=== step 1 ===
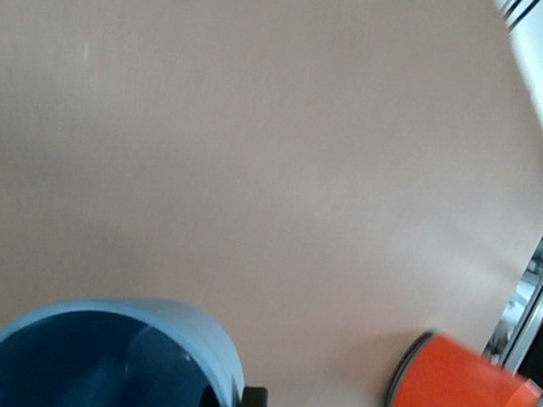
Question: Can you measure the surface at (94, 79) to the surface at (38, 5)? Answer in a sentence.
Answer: distance from the surface at (94, 79) to the surface at (38, 5) is roughly 4.7 centimeters

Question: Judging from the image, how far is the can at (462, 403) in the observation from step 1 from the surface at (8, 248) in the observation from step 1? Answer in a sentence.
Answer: The Euclidean distance from the can at (462, 403) in the observation from step 1 to the surface at (8, 248) in the observation from step 1 measures 70.2 centimeters.

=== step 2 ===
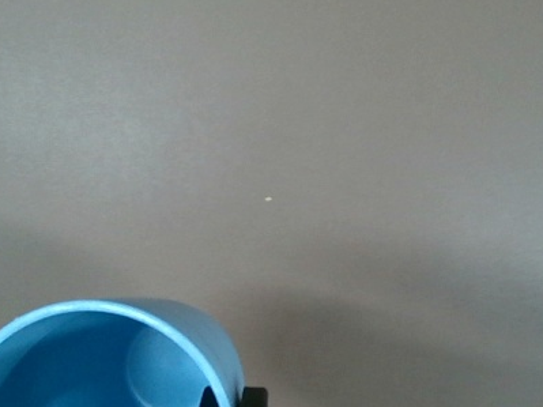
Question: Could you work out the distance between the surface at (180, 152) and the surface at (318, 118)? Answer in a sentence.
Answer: Measured in 3D, the distance from the surface at (180, 152) to the surface at (318, 118) is 9.5 centimeters.

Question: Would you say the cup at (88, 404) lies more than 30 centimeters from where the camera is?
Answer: nope

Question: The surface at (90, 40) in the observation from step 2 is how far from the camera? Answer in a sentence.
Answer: From the lens, the surface at (90, 40) in the observation from step 2 is about 35.7 centimeters away.

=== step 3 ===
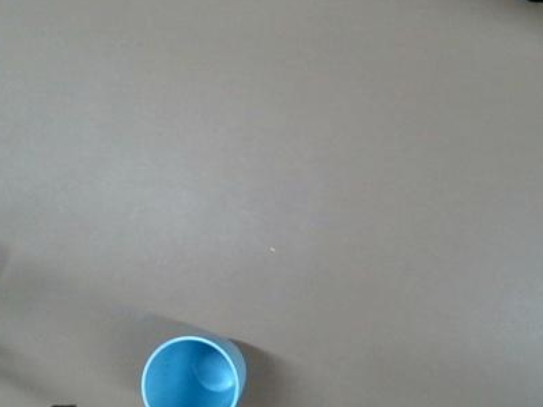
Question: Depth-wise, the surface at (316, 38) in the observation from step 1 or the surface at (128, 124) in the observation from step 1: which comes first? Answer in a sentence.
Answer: Between the surface at (128, 124) in the observation from step 1 and the surface at (316, 38) in the observation from step 1, the nearer to the camera turns out to be the surface at (128, 124) in the observation from step 1.

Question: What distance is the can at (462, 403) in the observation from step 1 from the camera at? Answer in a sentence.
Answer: The z-distance from the camera to the can at (462, 403) in the observation from step 1 is 77.1 centimeters.

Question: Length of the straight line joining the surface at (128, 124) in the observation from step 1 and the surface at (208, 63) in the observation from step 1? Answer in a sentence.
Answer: The 3D distance between the surface at (128, 124) in the observation from step 1 and the surface at (208, 63) in the observation from step 1 comes to 7.0 centimeters.

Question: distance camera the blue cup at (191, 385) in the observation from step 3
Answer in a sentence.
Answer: The estimated depth of the blue cup at (191, 385) in the observation from step 3 from the camera is 49.1 centimeters.

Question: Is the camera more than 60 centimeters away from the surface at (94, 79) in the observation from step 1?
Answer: nope

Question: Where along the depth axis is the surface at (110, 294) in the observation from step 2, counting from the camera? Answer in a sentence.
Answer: The depth of the surface at (110, 294) in the observation from step 2 is 36.0 centimeters.

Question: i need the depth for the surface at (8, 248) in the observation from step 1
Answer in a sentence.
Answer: In camera coordinates, the surface at (8, 248) in the observation from step 1 has a depth of 29.3 centimeters.

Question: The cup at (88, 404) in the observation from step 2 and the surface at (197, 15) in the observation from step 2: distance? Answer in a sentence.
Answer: The distance separating the cup at (88, 404) in the observation from step 2 and the surface at (197, 15) in the observation from step 2 is roughly 26.1 centimeters.

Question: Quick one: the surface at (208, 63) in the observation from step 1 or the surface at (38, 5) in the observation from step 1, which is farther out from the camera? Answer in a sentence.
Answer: For the surface at (38, 5) in the observation from step 1 versus the surface at (208, 63) in the observation from step 1, the deeper object is the surface at (208, 63) in the observation from step 1.

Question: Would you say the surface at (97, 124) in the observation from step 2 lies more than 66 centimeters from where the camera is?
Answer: nope

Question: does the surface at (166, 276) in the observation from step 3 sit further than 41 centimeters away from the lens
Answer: yep

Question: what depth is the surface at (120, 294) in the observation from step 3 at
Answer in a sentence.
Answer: Along the camera's viewing axis, the surface at (120, 294) in the observation from step 3 is 52.9 centimeters out.

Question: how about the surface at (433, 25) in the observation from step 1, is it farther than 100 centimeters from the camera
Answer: nope

